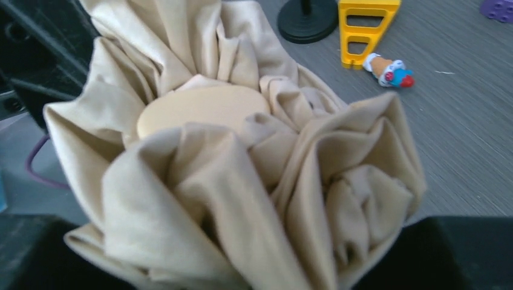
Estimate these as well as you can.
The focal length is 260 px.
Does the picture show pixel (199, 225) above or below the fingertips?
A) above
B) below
B
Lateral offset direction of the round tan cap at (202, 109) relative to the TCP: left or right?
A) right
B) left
B
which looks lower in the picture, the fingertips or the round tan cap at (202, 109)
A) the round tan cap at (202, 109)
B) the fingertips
B
